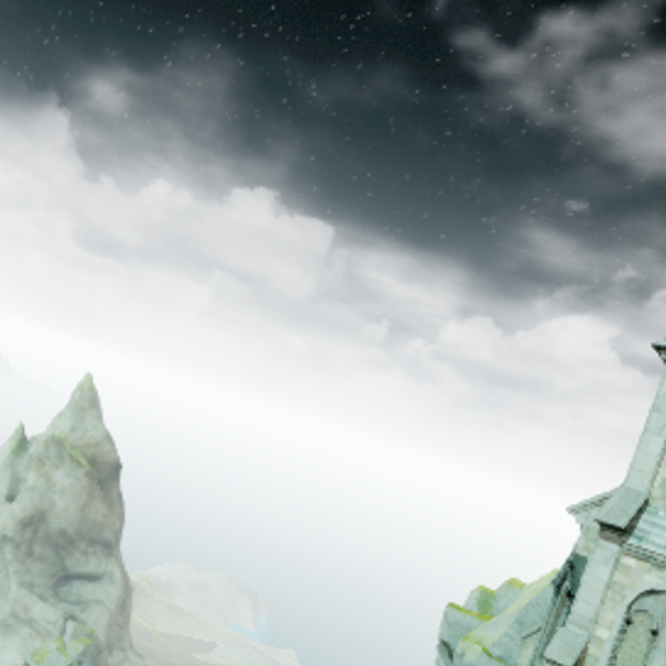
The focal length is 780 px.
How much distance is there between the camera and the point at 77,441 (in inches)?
2886

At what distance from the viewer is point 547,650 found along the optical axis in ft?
89.0

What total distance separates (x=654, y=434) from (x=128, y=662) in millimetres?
57670

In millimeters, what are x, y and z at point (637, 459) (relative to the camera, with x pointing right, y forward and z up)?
(9719, 29001, -4494)

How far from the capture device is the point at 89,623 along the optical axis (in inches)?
2695

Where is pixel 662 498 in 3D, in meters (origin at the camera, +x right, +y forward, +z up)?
(10.27, 28.33, -5.67)

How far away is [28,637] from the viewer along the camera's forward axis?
6400 cm

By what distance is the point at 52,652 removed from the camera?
61.5 m

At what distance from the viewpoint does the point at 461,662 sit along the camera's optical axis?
34.7 metres

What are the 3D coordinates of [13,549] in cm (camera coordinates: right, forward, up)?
(-3026, 6783, -2063)

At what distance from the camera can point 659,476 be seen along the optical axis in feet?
93.7

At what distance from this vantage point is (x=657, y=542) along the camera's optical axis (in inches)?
1072

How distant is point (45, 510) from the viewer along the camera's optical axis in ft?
228
